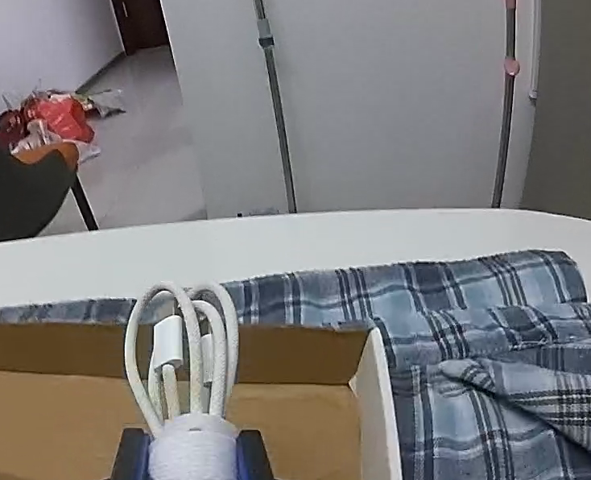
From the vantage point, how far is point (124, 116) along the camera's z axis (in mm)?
2649

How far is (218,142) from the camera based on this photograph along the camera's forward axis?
1329mm

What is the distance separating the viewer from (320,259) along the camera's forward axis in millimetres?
315

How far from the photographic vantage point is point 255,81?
1215 millimetres

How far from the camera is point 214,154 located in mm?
1350

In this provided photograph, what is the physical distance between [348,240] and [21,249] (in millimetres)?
250

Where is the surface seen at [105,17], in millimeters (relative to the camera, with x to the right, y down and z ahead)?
(-1356, -1780, 3361)

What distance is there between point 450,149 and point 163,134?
1547mm

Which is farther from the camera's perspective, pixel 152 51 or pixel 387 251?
pixel 152 51

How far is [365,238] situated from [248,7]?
96.2cm

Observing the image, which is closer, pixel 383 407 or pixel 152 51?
pixel 383 407

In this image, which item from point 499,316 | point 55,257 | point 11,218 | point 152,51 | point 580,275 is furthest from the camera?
point 152,51

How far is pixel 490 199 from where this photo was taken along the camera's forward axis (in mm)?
1335

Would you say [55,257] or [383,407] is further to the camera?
[55,257]

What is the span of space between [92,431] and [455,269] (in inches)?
8.92

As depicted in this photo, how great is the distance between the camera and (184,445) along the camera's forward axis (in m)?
0.095

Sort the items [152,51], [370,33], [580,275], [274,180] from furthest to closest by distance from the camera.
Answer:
[152,51] → [274,180] → [370,33] → [580,275]

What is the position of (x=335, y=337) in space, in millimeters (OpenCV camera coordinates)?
(17, 41, 207)

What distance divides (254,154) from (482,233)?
1.060 metres

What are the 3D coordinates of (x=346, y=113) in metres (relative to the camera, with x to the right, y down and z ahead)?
(0.140, -0.324, 1.248)

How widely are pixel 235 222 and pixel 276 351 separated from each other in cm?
15.7

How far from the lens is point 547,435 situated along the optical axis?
19.8 centimetres

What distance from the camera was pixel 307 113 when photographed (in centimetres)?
125.5
